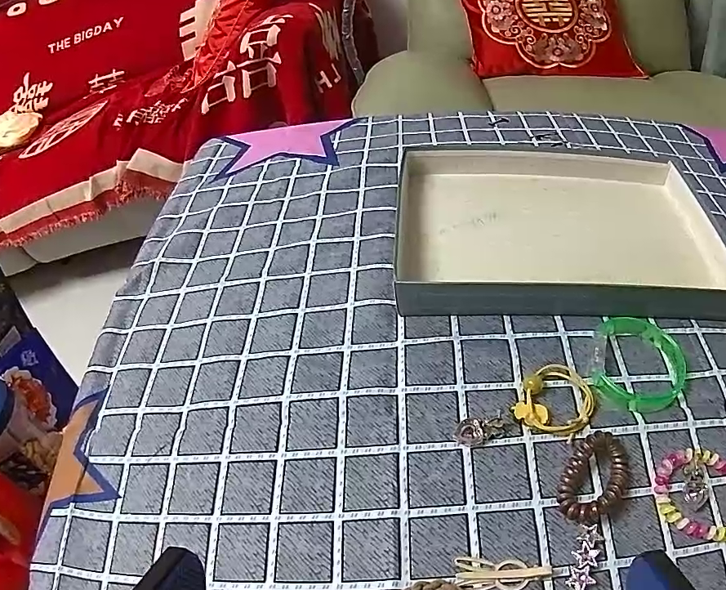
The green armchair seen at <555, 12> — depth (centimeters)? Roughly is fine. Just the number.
97

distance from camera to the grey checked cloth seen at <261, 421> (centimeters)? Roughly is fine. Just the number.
33

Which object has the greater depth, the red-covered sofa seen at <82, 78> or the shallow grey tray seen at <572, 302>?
red-covered sofa

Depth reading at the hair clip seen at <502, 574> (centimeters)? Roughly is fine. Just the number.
23

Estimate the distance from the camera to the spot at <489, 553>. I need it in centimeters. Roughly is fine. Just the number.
24

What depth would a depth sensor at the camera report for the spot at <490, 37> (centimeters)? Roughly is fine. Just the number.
102

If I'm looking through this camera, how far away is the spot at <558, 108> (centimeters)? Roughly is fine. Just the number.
88

